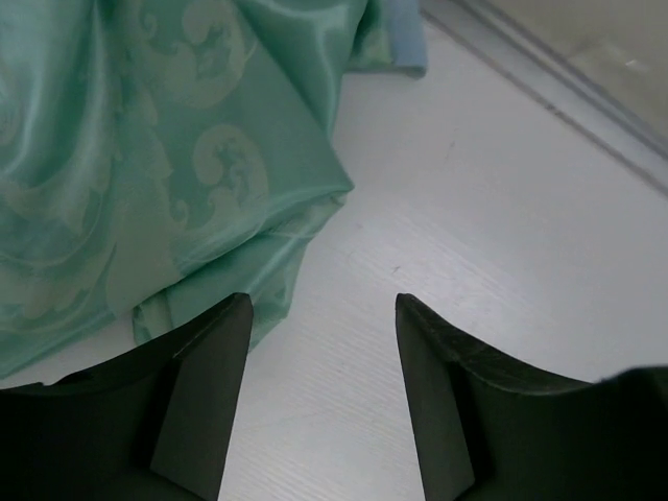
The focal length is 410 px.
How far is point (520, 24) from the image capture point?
0.290 m

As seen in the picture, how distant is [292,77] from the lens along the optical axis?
0.235 metres

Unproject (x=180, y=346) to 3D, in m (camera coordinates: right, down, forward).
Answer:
(-0.036, 0.021, 0.094)

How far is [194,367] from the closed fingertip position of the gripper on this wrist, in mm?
64

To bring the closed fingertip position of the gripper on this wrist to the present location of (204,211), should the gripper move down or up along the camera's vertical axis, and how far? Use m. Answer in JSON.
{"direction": "up", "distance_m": 0.041}

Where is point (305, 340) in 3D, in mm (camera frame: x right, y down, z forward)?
(-21, 56, 273)

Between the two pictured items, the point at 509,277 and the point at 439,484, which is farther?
the point at 509,277

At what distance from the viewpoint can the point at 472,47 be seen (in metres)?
0.288

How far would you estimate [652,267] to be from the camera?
31.3 centimetres

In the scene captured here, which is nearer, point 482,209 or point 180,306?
point 180,306

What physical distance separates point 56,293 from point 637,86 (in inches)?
15.97

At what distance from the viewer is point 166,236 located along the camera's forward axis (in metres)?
0.226

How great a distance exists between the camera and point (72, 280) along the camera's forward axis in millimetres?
235

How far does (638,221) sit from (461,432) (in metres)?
0.323

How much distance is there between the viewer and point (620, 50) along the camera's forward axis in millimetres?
267

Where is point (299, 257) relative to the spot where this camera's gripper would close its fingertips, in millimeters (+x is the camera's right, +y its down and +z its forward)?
(-18, -16, 113)

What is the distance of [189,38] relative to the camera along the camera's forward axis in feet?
0.729

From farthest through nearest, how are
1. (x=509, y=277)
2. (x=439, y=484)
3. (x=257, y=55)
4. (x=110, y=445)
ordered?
(x=509, y=277)
(x=257, y=55)
(x=439, y=484)
(x=110, y=445)

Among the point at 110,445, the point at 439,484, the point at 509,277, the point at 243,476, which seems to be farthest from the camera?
the point at 509,277

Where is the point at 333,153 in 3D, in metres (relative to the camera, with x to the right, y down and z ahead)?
(-0.002, -0.060, 0.238)

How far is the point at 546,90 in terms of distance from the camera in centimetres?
29.8

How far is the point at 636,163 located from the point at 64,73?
39.1cm

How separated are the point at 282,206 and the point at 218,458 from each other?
142 millimetres

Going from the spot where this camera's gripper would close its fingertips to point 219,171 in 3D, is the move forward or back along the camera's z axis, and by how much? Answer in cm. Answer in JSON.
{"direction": "forward", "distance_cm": 7.4}

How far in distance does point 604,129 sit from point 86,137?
357mm

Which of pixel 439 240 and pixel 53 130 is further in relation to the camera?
pixel 439 240

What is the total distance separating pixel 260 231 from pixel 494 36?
221 mm
